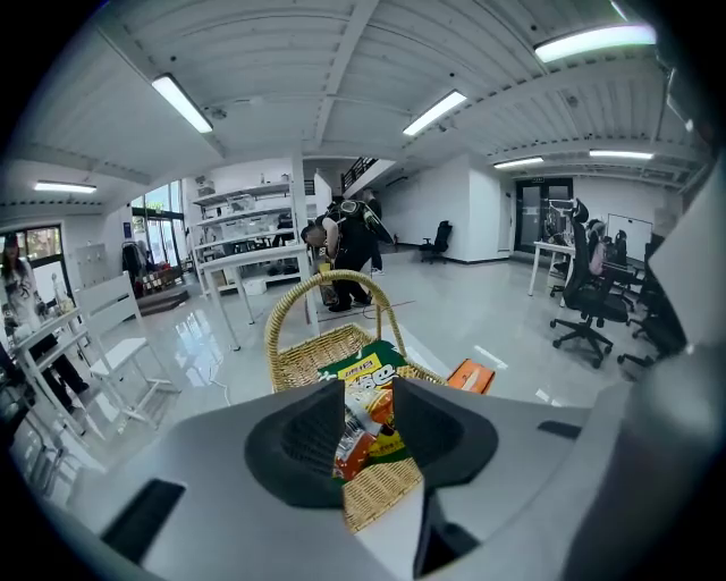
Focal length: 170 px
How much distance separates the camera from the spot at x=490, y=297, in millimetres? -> 1969 millimetres
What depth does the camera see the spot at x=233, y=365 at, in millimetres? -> 1038 millimetres
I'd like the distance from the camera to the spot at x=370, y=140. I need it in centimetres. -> 281.9 centimetres
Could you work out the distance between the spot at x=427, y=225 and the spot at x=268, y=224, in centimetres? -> 413.5 centimetres
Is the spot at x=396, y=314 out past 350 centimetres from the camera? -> Nope
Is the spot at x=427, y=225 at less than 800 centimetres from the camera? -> Yep
